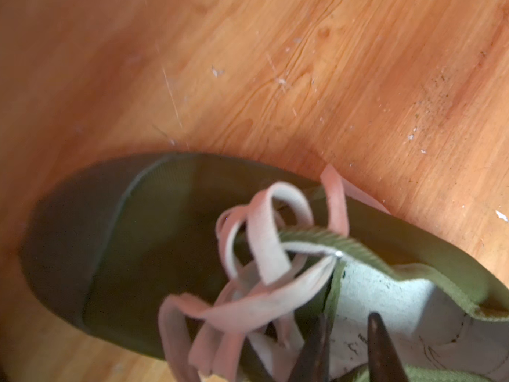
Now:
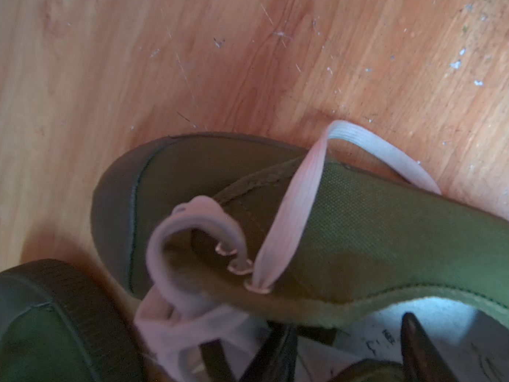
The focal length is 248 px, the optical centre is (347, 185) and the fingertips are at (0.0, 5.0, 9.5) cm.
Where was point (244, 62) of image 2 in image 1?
[242, 95]
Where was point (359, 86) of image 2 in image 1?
[344, 138]
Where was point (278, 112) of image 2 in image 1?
[271, 144]
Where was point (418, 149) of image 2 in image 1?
[384, 191]
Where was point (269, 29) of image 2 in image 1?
[271, 75]
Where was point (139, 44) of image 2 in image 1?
[111, 45]
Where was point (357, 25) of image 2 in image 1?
[346, 93]
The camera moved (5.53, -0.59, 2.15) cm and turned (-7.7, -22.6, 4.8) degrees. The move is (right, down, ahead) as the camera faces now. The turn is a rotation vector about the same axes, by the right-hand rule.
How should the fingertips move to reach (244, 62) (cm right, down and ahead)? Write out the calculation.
In image 1: (242, 95)
Lens distortion: small
Corrected for the turn = (242, 95) rotated by (7.7, 22.6, -4.8) degrees = (335, 70)
Disparity in x = 335 - 244 = 91 px
Pixels from centre = 335 - 347 = -12 px
Depth = (focal length * move right - pixels from centre * move ahead) / disparity = (248 * 5.53 - (-12) * 2.15) / 91 = (1371.44 - (-25.8)) / 91 = 1397.24 / 91 = 15.4 cm
Right of the camera ~ -6.4 cm
Down from the camera ~ -7.2 cm
Offset = (right, down, depth) - fingertips = (-6.4, -7.2, 15.4) - (0.0, 5.0, 9.5) = (-6.4, -12.2, 5.9) cm
Between the fingers? no
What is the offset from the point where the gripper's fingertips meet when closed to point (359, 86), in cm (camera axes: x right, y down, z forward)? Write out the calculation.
In image 1: (344, 138)
Lens distortion: small
Corrected for the turn = (344, 138) rotated by (7.7, 22.6, -4.8) degrees = (443, 93)
Disparity in x = 443 - 359 = 84 px
Pixels from centre = 443 - 347 = 96 px
Depth = (focal length * move right - pixels from centre * move ahead) / disparity = (248 * 5.53 - 96 * 2.15) / 84 = (1371.44 - 206.4) / 84 = 1165.04 / 84 = 13.9 cm
Right of the camera ~ 0.7 cm
Down from the camera ~ -5.2 cm
Offset = (right, down, depth) - fingertips = (0.7, -5.2, 13.9) - (0.0, 5.0, 9.5) = (0.7, -10.2, 4.4) cm
Between the fingers? no
